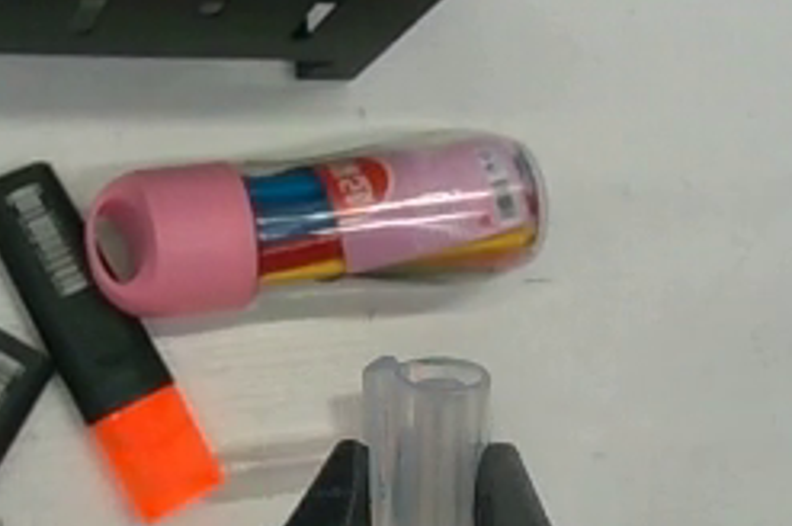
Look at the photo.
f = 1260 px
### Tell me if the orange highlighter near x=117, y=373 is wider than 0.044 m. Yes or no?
No.

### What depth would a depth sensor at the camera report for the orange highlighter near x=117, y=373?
0.347 m.

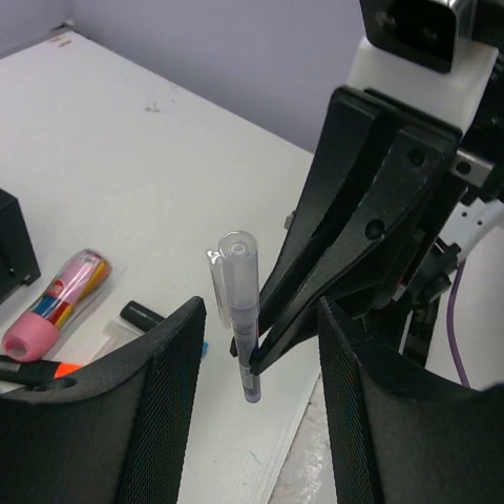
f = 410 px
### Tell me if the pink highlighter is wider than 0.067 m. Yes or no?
No.

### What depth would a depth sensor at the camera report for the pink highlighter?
0.396 m.

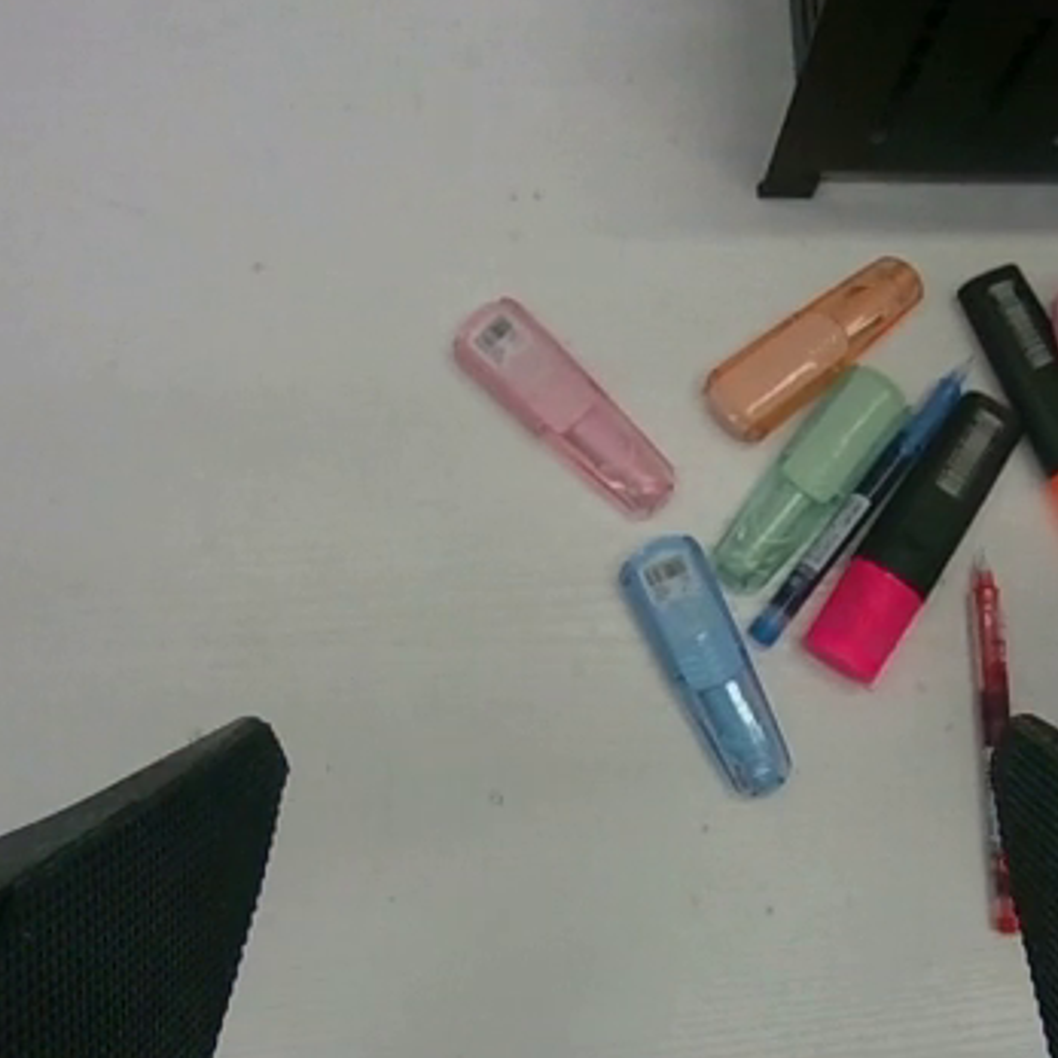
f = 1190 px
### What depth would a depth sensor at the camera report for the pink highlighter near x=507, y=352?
0.377 m.

